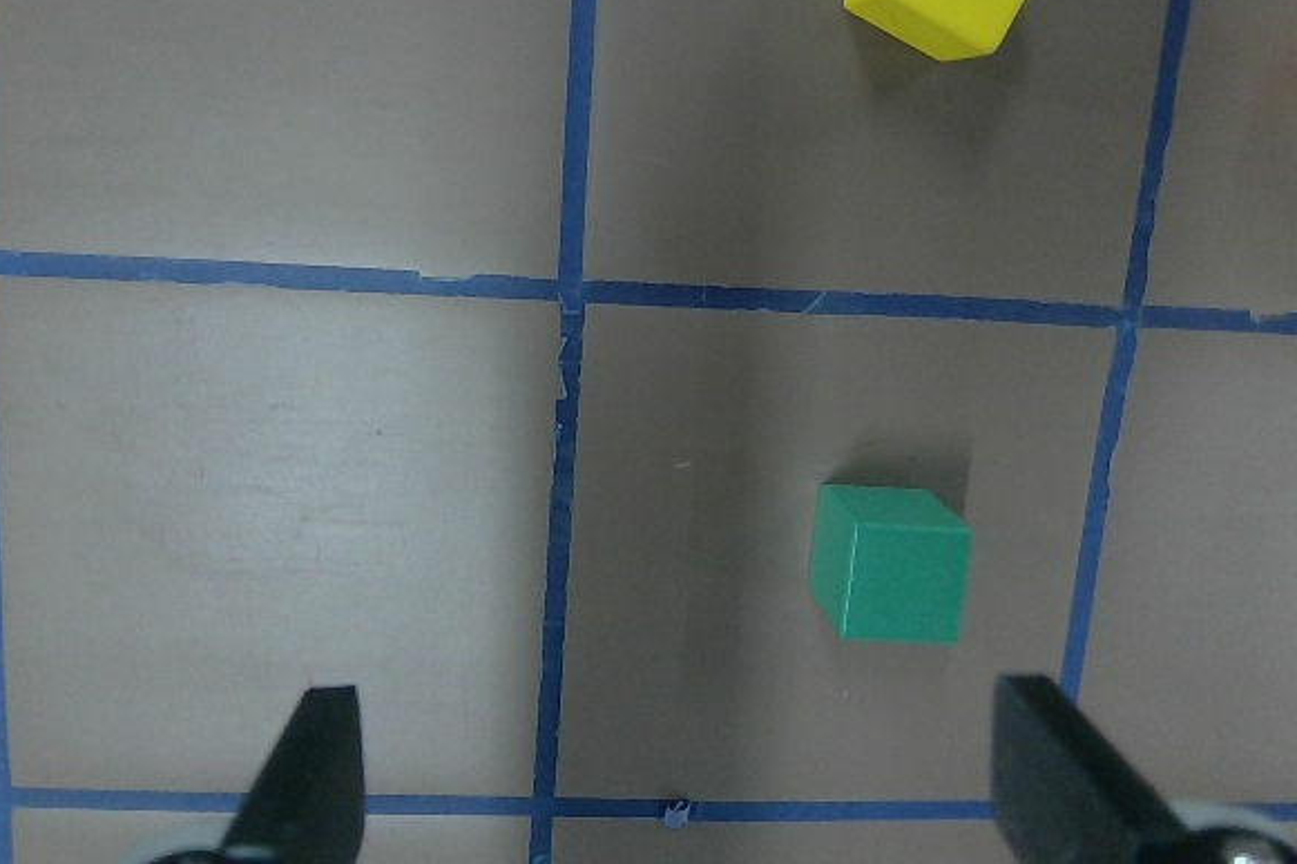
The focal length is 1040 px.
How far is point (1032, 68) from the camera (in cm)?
42.5
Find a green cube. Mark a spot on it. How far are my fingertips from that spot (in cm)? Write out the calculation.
Where the fingertips would meet: at (668, 703), depth: about 16.0 cm
Green cube: at (891, 550), depth: about 40.7 cm
Forward = object depth - fingertip depth = 40.7 - 16.0 = 24.7 cm
Right of the fingertips: about 10.7 cm
Down from the fingertips: about 2.8 cm
Straight-line distance = sqrt(forward^2 + right^2 + down^2) = sqrt(24.7^2 + 10.7^2 + 2.8^2) = 27.1 cm
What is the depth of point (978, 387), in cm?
44.8
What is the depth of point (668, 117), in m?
0.420
